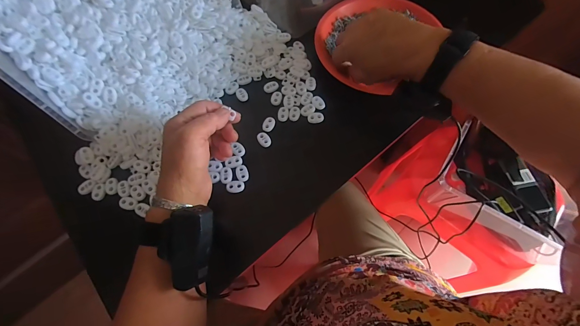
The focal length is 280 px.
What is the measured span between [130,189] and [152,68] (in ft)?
0.525

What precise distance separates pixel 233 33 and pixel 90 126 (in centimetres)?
23.2

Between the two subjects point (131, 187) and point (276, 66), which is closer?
point (131, 187)

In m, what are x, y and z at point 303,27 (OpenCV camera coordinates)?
(0.022, -0.219, 0.445)

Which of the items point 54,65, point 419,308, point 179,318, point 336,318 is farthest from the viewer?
point 54,65

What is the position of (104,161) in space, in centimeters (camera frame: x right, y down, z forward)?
(-24.5, -0.2, 36.5)

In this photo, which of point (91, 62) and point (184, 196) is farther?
point (91, 62)

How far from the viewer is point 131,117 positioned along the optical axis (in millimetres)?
359

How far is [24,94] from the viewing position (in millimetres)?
290

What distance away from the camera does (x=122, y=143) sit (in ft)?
1.179

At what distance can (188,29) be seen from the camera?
38.6 cm

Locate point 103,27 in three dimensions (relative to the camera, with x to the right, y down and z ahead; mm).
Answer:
(-237, -172, 351)

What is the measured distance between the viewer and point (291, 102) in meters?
0.401

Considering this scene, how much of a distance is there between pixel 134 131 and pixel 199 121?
5.63 inches

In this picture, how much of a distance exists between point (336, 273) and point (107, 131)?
359 mm

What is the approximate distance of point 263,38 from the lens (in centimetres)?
42.8

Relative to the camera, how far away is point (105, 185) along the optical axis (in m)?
0.353

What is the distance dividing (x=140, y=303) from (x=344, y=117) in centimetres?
39.3

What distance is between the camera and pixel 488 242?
0.593 metres

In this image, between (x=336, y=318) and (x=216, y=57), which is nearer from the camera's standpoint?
(x=336, y=318)

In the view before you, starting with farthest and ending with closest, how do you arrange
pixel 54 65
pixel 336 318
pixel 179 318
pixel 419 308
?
pixel 54 65 > pixel 336 318 > pixel 179 318 > pixel 419 308

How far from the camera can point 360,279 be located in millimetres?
361

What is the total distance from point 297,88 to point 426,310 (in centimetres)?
31.2
